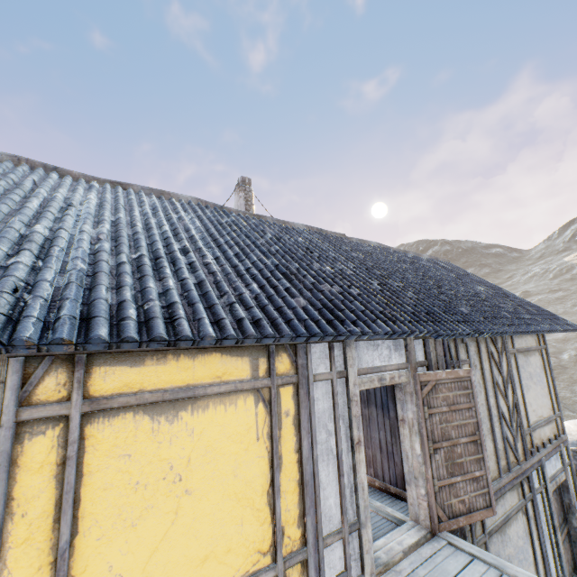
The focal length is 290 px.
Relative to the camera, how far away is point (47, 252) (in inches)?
104

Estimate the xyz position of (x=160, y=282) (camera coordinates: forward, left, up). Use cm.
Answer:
(286, 126, 6)

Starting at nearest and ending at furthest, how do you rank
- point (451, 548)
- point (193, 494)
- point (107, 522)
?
1. point (107, 522)
2. point (193, 494)
3. point (451, 548)

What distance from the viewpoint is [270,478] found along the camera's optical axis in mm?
3027

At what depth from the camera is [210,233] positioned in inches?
185

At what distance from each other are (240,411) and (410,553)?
322cm

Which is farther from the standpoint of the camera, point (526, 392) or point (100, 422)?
point (526, 392)

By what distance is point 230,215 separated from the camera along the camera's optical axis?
613 cm

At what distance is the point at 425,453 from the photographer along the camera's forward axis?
430 centimetres

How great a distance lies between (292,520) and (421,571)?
6.15ft

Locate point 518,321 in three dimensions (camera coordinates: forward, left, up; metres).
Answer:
(6.50, -5.19, -0.74)

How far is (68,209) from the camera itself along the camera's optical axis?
361 cm

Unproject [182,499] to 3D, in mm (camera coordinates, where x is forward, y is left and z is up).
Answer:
(2551, 937, -1861)

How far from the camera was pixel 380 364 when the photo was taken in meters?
4.29

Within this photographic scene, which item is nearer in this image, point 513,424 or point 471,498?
point 471,498

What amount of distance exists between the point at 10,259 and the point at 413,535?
5751 millimetres

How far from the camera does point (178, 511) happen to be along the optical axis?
2518 millimetres

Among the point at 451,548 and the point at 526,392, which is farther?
the point at 526,392

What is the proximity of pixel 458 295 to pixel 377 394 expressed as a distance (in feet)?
10.2

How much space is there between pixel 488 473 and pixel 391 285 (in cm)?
336

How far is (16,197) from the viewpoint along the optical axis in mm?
3422

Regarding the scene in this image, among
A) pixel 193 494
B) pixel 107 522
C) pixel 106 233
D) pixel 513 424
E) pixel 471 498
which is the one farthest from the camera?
pixel 513 424

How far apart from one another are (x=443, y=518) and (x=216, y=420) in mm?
3806
